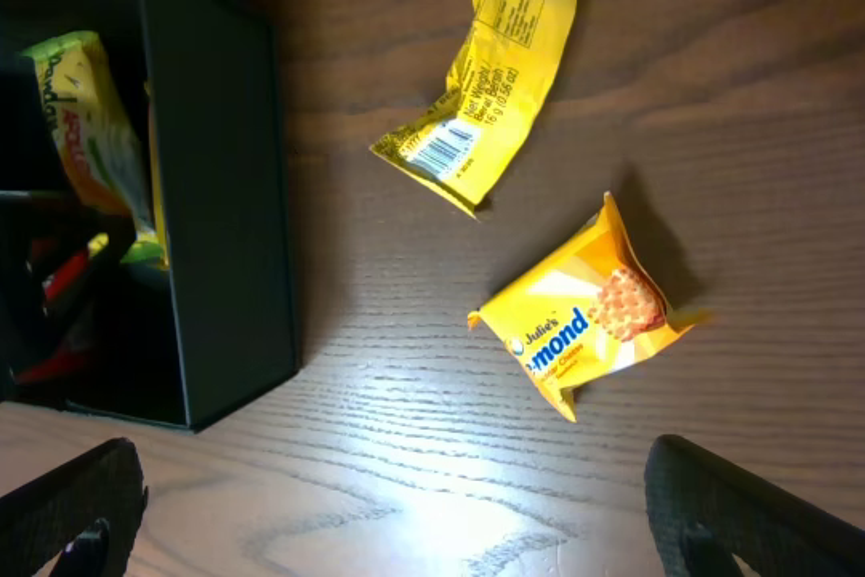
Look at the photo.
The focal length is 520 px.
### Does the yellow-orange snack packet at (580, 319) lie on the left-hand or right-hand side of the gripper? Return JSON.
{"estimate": "right"}

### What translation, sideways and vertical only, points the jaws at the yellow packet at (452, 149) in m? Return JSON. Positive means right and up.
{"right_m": 0.02, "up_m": 0.04}

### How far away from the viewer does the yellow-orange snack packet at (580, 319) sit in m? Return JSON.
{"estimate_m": 0.20}

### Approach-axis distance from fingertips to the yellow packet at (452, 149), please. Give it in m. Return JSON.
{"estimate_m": 0.13}

